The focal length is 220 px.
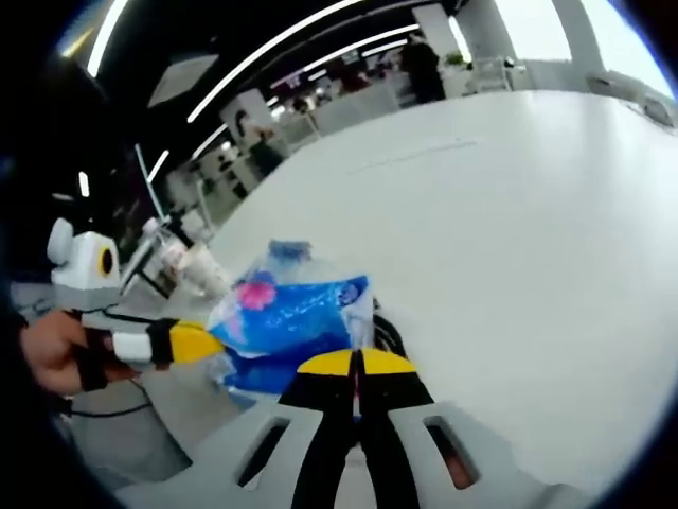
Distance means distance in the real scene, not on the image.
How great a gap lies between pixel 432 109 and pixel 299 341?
0.849 meters

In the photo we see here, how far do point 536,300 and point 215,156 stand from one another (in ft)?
15.432

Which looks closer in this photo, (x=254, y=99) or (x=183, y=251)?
(x=183, y=251)

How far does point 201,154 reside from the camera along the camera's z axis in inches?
136.21

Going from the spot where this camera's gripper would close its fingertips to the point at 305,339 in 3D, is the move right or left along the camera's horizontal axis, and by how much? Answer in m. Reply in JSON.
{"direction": "left", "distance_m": 0.040}

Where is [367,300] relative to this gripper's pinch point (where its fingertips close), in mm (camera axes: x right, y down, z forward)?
(1, -20, 26)

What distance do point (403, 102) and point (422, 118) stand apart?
7.366 feet

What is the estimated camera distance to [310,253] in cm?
30.0

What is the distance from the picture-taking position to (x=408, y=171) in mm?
360

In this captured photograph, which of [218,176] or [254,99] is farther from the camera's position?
[218,176]

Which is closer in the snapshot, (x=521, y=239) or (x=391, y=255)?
(x=521, y=239)

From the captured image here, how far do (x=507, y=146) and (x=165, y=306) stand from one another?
0.831m

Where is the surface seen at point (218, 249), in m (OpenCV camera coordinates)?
(-0.329, 0.001, 0.503)

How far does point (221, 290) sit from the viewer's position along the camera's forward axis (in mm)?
337

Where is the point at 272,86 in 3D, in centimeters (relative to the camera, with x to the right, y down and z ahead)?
(-121.8, -261.1, 276.0)

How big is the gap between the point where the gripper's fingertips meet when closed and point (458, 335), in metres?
0.070

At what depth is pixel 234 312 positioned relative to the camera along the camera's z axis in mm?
169

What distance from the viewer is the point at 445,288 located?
175mm

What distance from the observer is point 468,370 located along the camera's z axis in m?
0.119

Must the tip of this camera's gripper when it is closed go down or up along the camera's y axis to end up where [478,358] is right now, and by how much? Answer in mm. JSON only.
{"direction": "down", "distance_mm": 19}

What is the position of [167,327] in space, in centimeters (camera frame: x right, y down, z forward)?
(-13.9, 6.0, 12.4)

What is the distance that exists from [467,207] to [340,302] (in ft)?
0.602

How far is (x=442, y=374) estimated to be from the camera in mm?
126

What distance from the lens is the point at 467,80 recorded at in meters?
2.207

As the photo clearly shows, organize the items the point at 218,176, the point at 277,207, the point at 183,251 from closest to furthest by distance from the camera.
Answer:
the point at 183,251, the point at 277,207, the point at 218,176

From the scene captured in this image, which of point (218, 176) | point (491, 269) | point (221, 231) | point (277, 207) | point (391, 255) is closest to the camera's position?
point (491, 269)

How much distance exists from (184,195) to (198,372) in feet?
15.421
